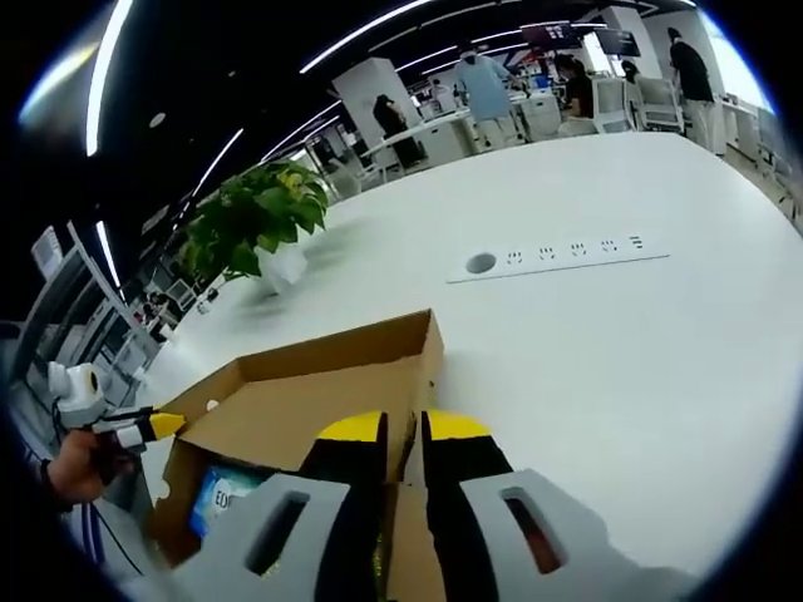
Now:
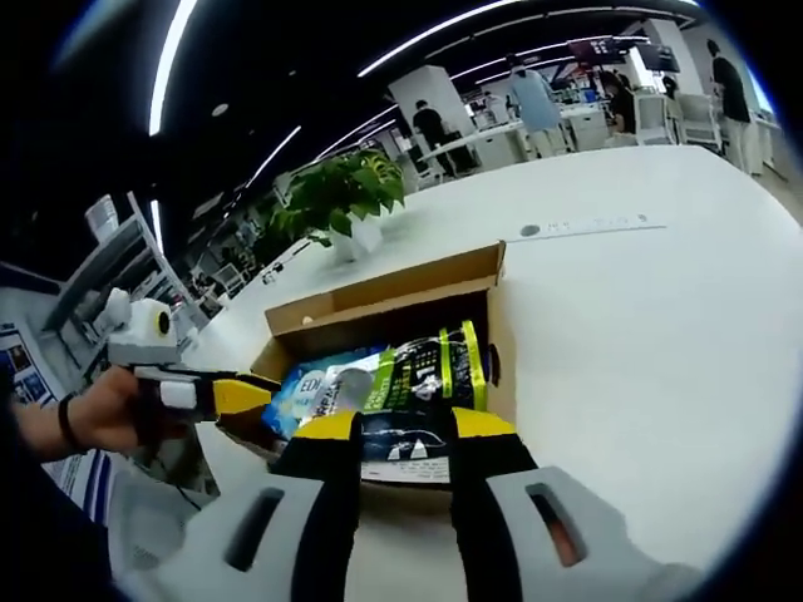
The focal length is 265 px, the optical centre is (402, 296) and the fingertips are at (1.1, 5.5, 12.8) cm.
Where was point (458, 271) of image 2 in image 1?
[377, 346]
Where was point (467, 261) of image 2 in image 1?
[391, 332]
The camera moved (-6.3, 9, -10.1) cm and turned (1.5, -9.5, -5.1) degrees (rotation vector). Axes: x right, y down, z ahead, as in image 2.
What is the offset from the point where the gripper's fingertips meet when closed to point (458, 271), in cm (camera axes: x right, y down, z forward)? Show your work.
Same point in image 1: (377, 346)
Lens distortion: small
With the camera's turn undone = (377, 346) rotated by (-1.5, 9.5, 5.1) degrees = (416, 353)
Parallax in y = 353 − 271 = 82 px
Pixels from centre = 353 − 296 = 57 px
Depth = (focal length × move down − pixels from centre × move ahead) ÷ parallax = (265 × 9 − 57 × (-10.1)) ÷ 82 = (2385 − (-575.7)) ÷ 82 = 2960.7 ÷ 82 = 36.1 cm
Right of the camera = (x − centre x) × depth ÷ focal length = (458 − 402) × 36.1 ÷ 265 = 7.6 cm
Down from the camera = (y − centre y) × depth ÷ focal length = (271 − 296) × 36.1 ÷ 265 = -3.4 cm
From the fingertips = (right, down, depth) − fingertips = (7.6, -3.4, 36.1) − (1.1, 5.5, 12.8) = (6.5, -8.9, 23.3) cm
If I closed now, would that point be between the fingertips? no
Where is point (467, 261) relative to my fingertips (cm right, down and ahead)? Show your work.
Same point in image 1: (391, 332)
Lens distortion: small
With the camera's turn undone = (391, 332) rotated by (-1.5, 9.5, 5.1) degrees = (432, 340)
Parallax in y = 340 − 261 = 79 px
Pixels from centre = 340 − 296 = 44 px
Depth = (focal length × move down − pixels from centre × move ahead) ÷ parallax = (265 × 9 − 44 × (-10.1)) ÷ 79 = (2385 − (-444.4)) ÷ 79 = 2829.4 ÷ 79 = 35.8 cm
Right of the camera ≈ 8.9 cm
Down from the camera ≈ -4.8 cm
From the fingertips = (right, down, depth) − fingertips = (8.9, -4.8, 35.8) − (1.1, 5.5, 12.8) = (7.8, -10.3, 23.0) cm
If I closed now, would that point be between the fingertips? no
